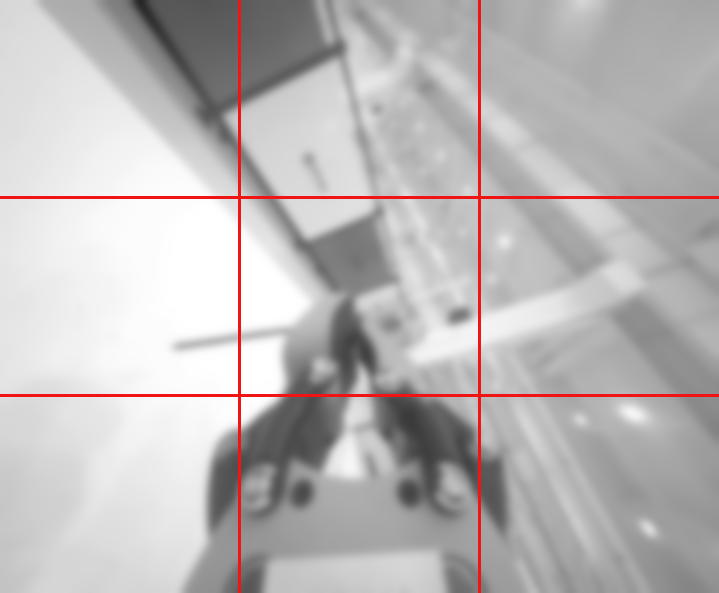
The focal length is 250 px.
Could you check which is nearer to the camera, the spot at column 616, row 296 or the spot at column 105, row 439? The spot at column 105, row 439
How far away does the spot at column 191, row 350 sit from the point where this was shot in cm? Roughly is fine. 26cm
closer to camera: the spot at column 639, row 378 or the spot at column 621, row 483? The spot at column 639, row 378
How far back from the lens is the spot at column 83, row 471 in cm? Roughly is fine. 16cm
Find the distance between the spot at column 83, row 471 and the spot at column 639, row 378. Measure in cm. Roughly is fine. 397cm
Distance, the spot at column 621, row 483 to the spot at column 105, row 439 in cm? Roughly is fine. 482cm
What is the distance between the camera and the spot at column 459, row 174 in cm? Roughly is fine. 427cm
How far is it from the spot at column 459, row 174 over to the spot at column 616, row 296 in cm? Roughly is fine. 296cm
